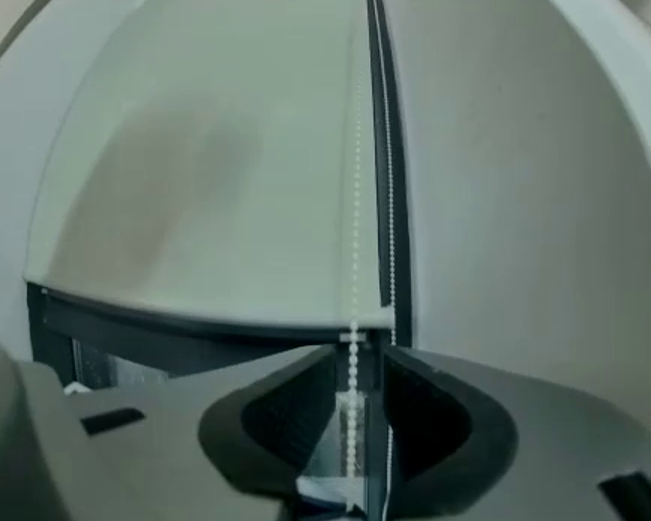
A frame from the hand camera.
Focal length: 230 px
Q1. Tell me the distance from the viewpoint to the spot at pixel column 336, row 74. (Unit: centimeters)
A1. Roughly 24.2cm.

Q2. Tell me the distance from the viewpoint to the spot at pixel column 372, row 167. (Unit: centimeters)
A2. Roughly 22.6cm.

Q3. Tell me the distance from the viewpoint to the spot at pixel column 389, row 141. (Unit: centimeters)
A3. Roughly 24.3cm.

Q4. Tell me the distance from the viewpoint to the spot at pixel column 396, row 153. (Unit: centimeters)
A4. Roughly 24.3cm.

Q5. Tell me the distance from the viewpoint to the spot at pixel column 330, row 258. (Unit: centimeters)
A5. Roughly 22.1cm.

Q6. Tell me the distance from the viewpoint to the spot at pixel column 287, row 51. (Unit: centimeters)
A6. Roughly 25.2cm.

